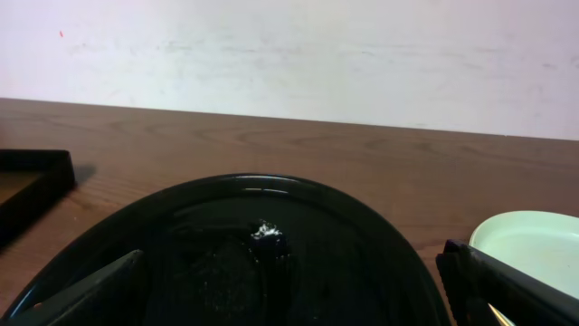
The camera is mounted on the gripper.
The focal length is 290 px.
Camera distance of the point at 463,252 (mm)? roughly 80 mm
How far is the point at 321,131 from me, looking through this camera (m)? roughly 0.57 m
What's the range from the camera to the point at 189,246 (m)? roughly 0.32 m
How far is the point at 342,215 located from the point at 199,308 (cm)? roughly 18 cm
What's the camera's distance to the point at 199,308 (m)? roughly 0.26 m
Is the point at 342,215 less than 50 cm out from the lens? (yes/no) yes
